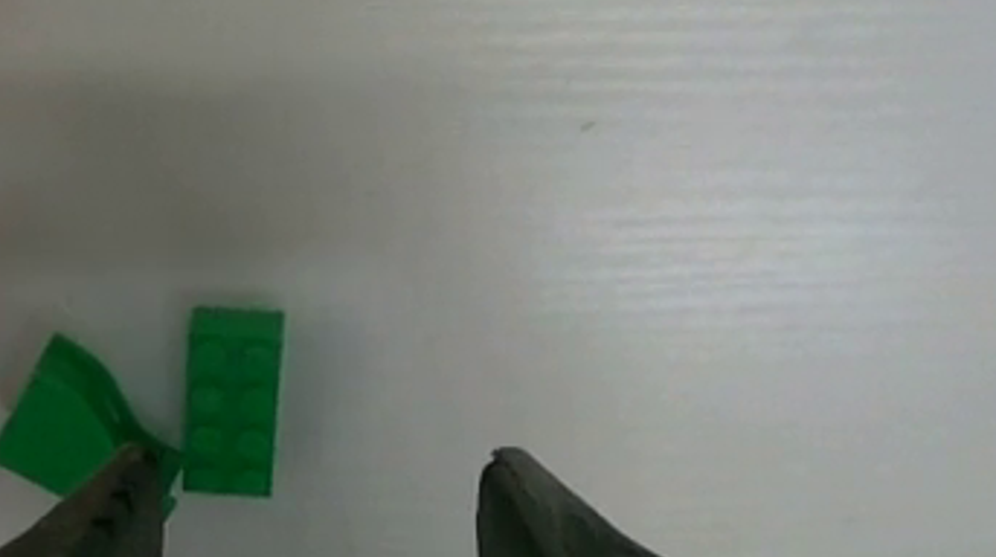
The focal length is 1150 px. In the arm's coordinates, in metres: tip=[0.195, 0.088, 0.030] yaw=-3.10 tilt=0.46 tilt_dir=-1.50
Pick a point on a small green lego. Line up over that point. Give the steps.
Small green lego: pixel (71, 422)
Going straight down, the gripper lands at: (324, 320)
Offset right in the image ≈ -0.042 m
Offset up in the image ≈ -0.012 m
Image right, in the arm's axes = (cos(yaw), sin(yaw)) = (cos(-3.10), sin(-3.10)) = (-0.999, -0.042)
Image up, in the arm's axes = (-sin(yaw), cos(yaw)) = (0.042, -0.999)
Move = offset right × image right + offset up × image up = -0.042 × (-0.999, -0.042) + (-0.012) × (0.042, -0.999) = (0.041, 0.014) m
Target = tip + move = (0.195, 0.088) + (0.041, 0.014) = (0.236, 0.102) m
Distance to move = √(0.041² + 0.014²) = 0.043 m
Lined up before the move (within 0.02 m)? 0.043 ≥ 0.02, so no
